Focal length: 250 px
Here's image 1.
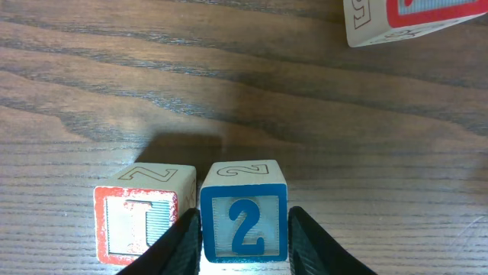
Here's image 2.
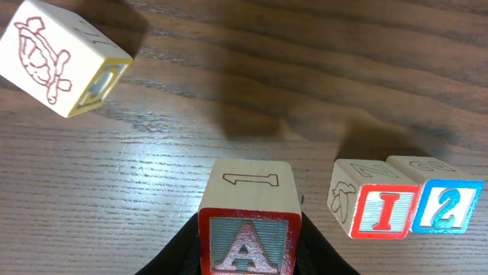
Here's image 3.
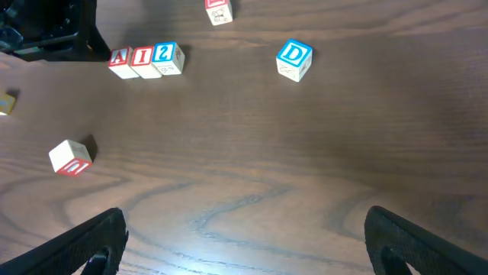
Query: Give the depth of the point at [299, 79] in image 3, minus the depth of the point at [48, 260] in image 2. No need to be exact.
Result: 145 millimetres
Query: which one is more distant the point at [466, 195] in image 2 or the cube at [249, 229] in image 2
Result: the point at [466, 195] in image 2
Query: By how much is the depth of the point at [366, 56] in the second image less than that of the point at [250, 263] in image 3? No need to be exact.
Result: 120 millimetres
